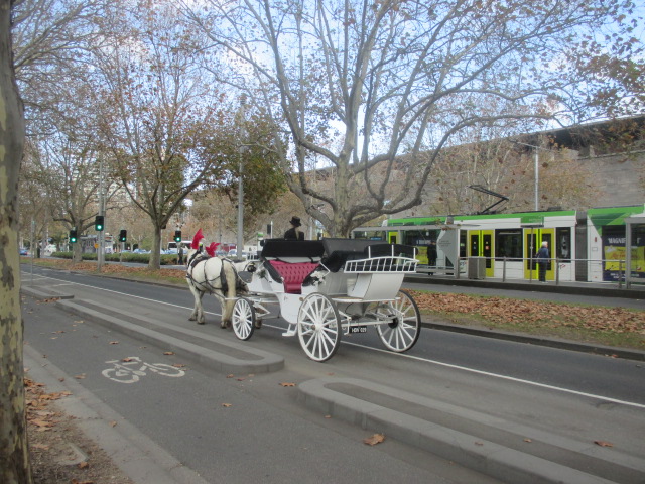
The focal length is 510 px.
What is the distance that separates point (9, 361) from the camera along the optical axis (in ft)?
9.56

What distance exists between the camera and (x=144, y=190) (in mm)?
31688

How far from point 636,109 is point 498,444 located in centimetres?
1023

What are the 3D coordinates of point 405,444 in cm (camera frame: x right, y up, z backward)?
(75, -182, -462)

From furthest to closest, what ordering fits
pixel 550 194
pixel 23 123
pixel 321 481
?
pixel 550 194 > pixel 321 481 > pixel 23 123

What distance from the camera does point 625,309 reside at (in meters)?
13.3

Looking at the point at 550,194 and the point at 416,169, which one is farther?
the point at 550,194

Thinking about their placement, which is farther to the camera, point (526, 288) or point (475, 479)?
point (526, 288)

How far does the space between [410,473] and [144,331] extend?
705 centimetres

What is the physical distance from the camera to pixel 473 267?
24.0 m

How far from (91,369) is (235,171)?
67.1 feet

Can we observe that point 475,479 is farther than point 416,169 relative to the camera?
No

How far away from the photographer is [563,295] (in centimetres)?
1927

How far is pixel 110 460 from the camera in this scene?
4.13 m

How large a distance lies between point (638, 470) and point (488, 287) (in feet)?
62.7

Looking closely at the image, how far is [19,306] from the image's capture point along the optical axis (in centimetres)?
300

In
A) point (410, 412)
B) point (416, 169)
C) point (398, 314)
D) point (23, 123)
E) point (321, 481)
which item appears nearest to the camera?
point (23, 123)

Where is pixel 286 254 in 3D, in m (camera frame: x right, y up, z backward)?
(-0.70, -0.25, -10.00)

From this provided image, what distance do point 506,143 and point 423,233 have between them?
6996 millimetres

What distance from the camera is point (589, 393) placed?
6.56 meters

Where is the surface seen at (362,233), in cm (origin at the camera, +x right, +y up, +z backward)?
(248, 53, -3188)

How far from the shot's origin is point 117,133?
91.0 ft

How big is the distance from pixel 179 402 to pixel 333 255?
3.29m
